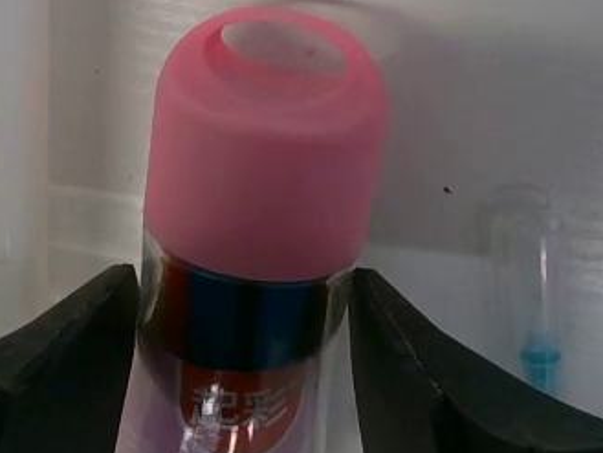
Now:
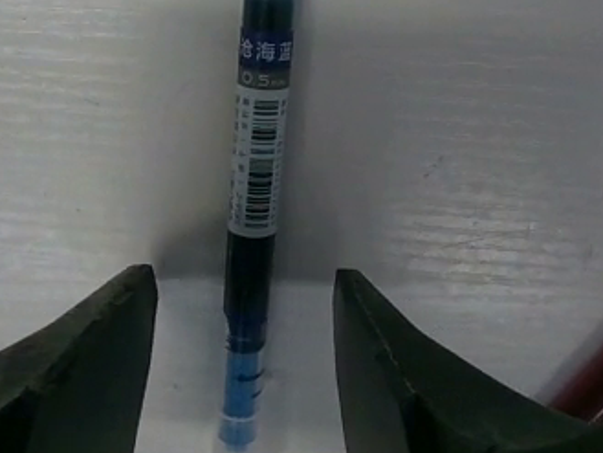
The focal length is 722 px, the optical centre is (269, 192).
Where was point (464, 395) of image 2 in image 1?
on the gripper
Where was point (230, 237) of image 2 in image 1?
moved
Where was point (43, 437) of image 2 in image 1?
on the gripper
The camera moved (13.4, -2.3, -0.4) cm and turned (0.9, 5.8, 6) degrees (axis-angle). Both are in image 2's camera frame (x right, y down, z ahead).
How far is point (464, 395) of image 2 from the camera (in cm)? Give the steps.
In image 1: it moves with the camera, so can't triangulate
Depth by eye ≈ 8.2 cm
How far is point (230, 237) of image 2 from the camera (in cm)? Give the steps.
In image 1: it moved, so can't triangulate
Depth by eye ≈ 14.5 cm
